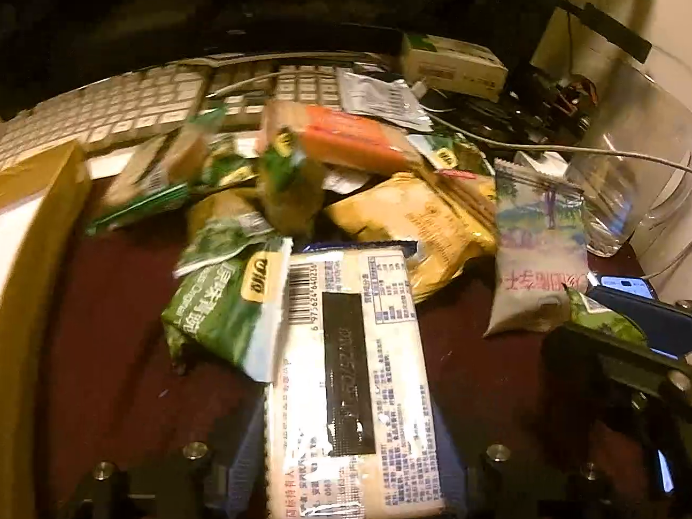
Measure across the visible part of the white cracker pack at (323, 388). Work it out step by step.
Real span ≈ 5.4 cm
Endpoints: (267, 393), (426, 380)
Span in pixels = √((426 - 267)² + (393 - 380)²) = 160 px
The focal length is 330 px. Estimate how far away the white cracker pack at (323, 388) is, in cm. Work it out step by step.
Distance = focal length · real span / span in pixels = 330 · 5.4 / 160 = 11.1 cm
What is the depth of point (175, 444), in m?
0.109
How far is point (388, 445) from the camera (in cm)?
9.6
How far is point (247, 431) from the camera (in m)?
0.089
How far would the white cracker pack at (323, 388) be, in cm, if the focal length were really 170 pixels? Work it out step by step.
Distance = focal length · real span / span in pixels = 170 · 5.4 / 160 = 5.7 cm
